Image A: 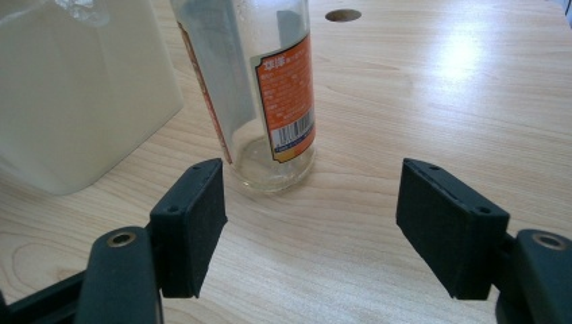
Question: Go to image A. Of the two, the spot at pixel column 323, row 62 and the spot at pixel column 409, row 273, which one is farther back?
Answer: spot at pixel column 323, row 62

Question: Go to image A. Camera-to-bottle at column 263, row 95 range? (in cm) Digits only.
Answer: 13.9

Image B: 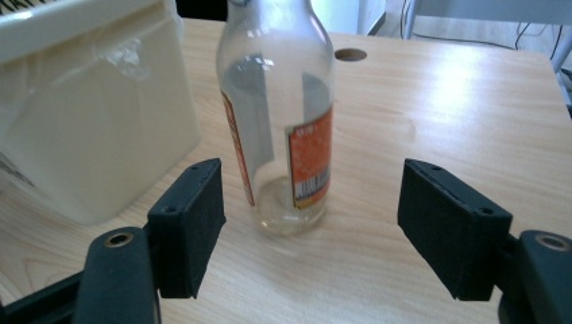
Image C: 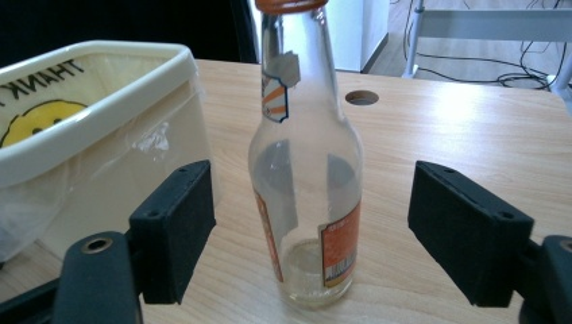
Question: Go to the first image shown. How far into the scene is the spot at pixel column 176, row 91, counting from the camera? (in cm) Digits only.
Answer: 26.9

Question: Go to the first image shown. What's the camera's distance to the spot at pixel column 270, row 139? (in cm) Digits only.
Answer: 15.8

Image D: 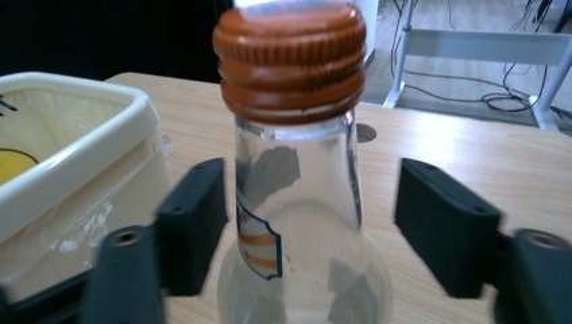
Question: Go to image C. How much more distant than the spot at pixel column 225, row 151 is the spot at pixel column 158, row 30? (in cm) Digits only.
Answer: 113.4

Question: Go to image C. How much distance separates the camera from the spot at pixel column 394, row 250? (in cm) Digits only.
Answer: 23.9

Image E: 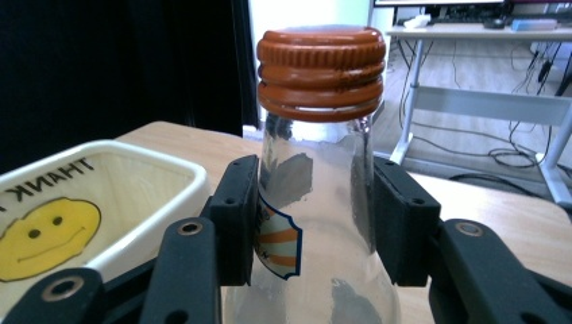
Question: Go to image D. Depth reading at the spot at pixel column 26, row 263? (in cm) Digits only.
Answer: 12.5

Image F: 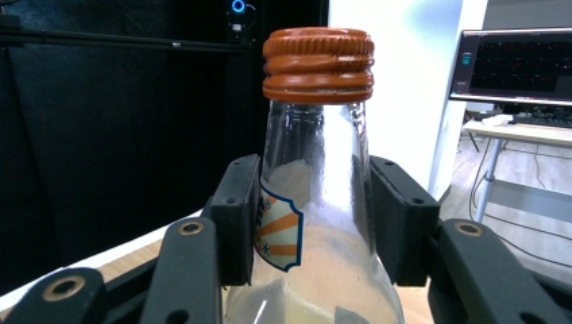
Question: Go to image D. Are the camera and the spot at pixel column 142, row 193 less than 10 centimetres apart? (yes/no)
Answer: No.

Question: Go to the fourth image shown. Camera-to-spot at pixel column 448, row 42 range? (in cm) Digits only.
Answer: 152.2

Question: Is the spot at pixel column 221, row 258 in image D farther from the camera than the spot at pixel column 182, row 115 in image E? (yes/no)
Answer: No.

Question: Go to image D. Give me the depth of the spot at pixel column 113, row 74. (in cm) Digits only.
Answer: 143.6

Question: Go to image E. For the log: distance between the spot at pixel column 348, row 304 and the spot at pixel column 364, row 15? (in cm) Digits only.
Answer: 173.4

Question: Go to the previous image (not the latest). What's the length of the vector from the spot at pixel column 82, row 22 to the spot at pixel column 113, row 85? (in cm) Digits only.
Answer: 28.0

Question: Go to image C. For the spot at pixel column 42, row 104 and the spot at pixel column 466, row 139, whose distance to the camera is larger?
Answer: spot at pixel column 466, row 139

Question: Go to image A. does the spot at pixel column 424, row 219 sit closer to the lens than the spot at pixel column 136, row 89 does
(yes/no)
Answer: Yes.

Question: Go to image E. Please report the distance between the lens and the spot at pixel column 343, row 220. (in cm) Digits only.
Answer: 7.7

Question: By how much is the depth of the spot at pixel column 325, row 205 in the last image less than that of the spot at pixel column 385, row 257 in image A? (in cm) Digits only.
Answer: 7.5

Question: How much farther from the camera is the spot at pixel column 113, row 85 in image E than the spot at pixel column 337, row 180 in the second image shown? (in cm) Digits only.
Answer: 113.5

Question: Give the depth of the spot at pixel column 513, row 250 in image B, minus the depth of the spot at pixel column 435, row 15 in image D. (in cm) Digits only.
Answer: -302.4

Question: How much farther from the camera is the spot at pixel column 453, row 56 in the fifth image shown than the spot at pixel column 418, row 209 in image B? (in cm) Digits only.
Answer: 352.5

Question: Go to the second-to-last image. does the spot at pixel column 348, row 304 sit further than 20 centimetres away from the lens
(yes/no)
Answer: No.

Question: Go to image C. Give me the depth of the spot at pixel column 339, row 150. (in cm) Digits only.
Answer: 13.6

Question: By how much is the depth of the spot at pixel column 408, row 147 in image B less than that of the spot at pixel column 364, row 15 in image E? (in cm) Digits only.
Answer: 128.1

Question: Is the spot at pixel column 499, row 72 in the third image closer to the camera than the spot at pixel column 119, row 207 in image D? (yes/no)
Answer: No.

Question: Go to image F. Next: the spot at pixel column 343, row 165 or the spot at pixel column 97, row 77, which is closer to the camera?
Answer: spot at pixel column 343, row 165

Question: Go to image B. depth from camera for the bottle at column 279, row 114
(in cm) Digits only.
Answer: 14.2

